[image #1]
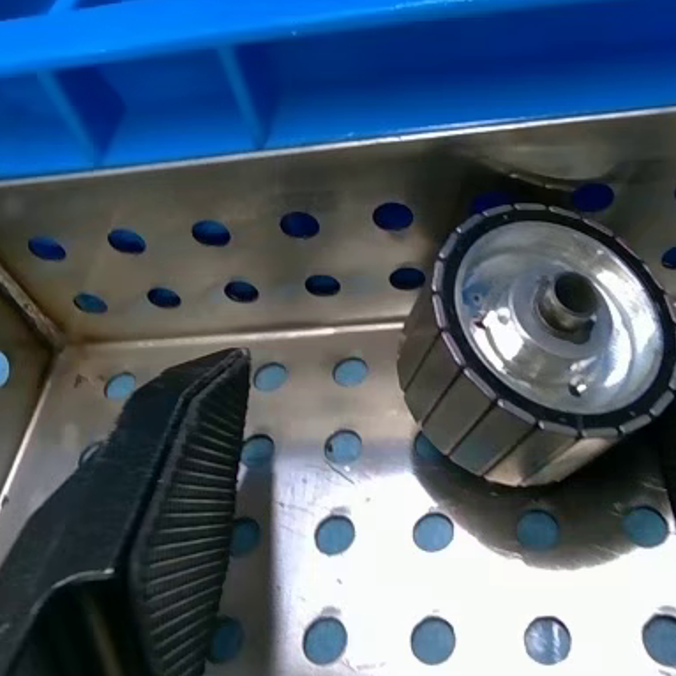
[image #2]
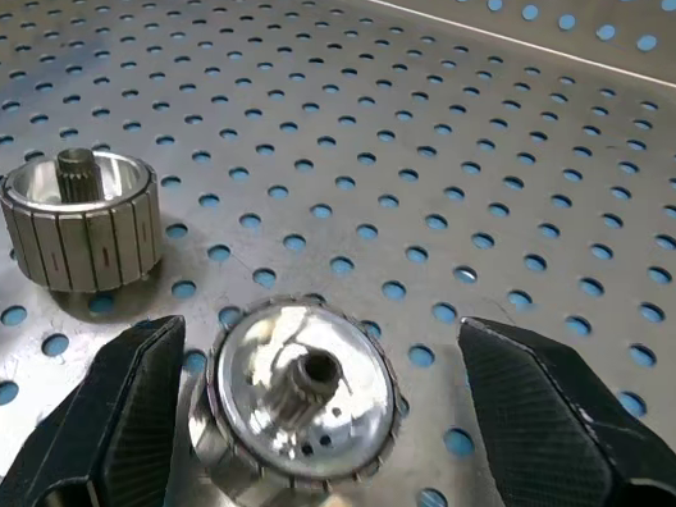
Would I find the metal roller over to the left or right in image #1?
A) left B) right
B)

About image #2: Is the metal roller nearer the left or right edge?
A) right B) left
B)

